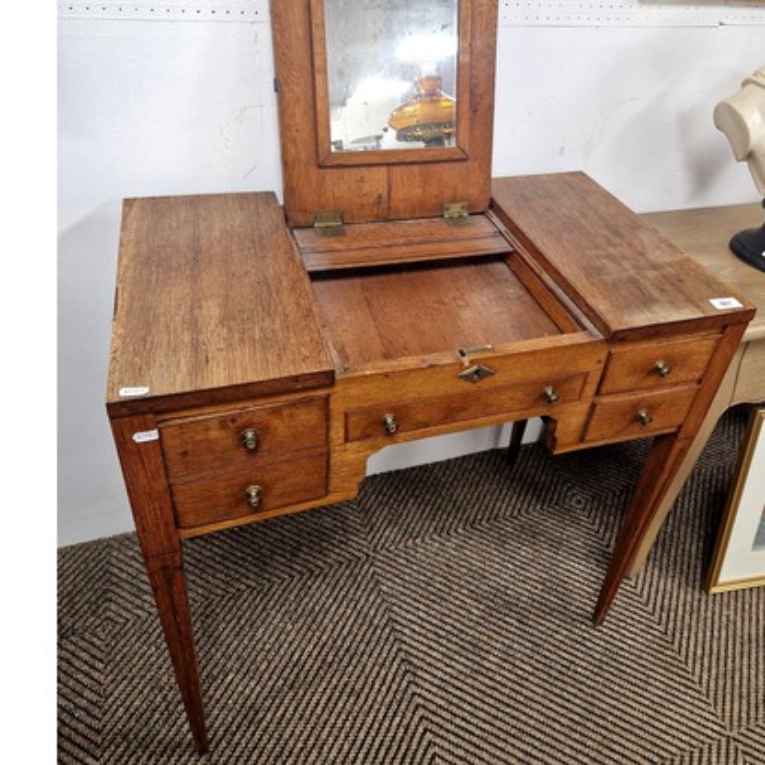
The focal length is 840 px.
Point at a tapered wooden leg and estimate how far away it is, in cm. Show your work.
Position in the image: (160, 554)
Edge pixels: (131, 418), (205, 749)
Apparent size = √((205 - 131)² + (749 - 418)²) = 339 px
Actual size ≈ 61.0 cm
Distance from the camera = focal length · actual size / apparent size = 840 · 61.0 / 339 = 151.2 cm
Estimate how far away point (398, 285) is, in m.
1.83
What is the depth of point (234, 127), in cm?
192.1
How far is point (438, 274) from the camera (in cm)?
188.3
